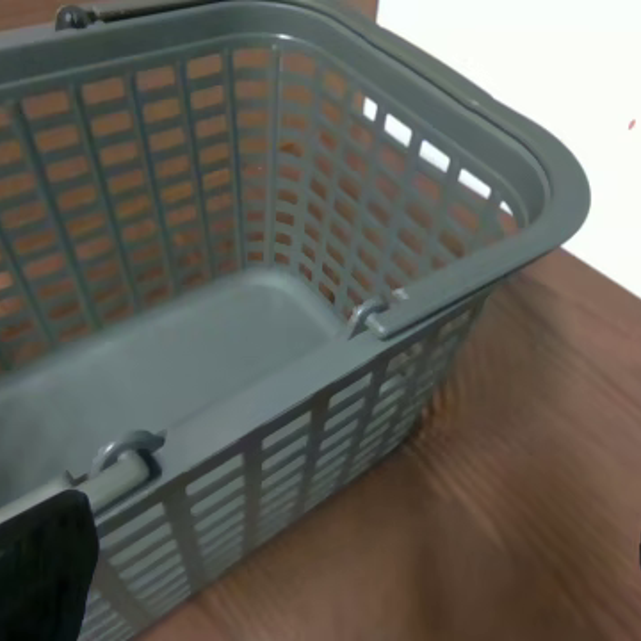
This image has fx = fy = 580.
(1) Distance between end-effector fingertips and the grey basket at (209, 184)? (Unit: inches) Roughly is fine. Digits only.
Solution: 17
